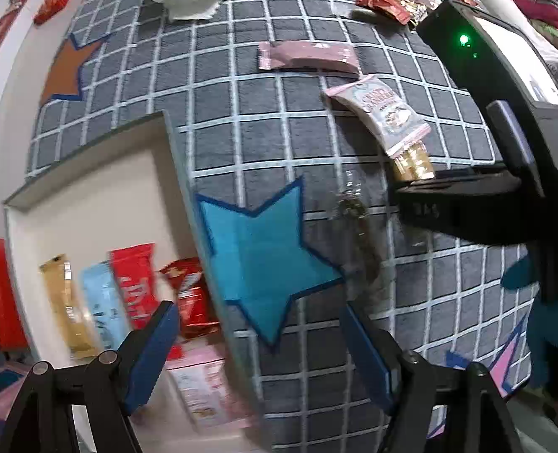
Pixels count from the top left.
Q: depth of the spot at pixel (242, 135)
A: 20.1 centimeters
Q: depth of the spot at pixel (406, 259)
A: 20.2 centimeters
Q: depth of the spot at pixel (246, 409)
A: 16.7 centimeters
